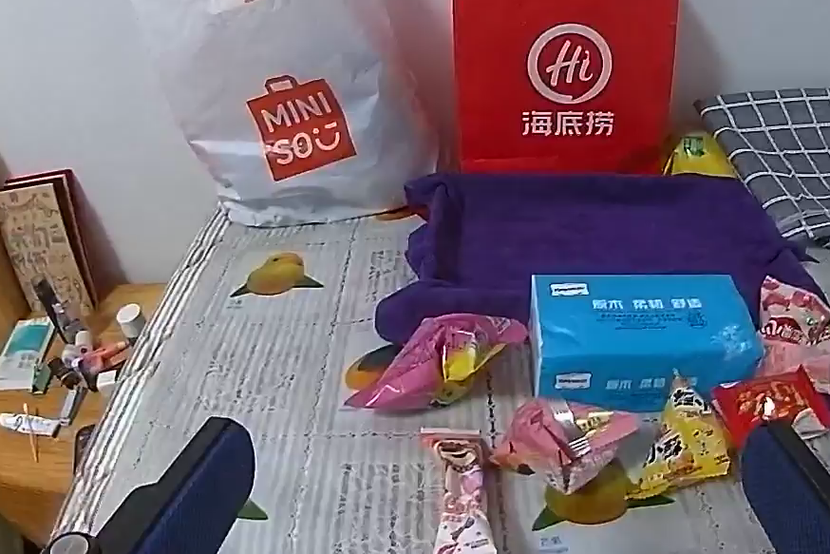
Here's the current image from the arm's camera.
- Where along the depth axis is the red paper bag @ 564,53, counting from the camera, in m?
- 0.551 meters.
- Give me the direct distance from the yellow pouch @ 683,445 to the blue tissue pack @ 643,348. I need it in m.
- 0.071 meters.
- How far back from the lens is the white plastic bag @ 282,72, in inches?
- 19.5 inches.
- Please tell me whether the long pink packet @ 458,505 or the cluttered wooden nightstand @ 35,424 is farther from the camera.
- The cluttered wooden nightstand.
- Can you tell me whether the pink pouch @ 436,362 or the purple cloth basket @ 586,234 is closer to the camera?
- The pink pouch.
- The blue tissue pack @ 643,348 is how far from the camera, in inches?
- 14.3 inches.
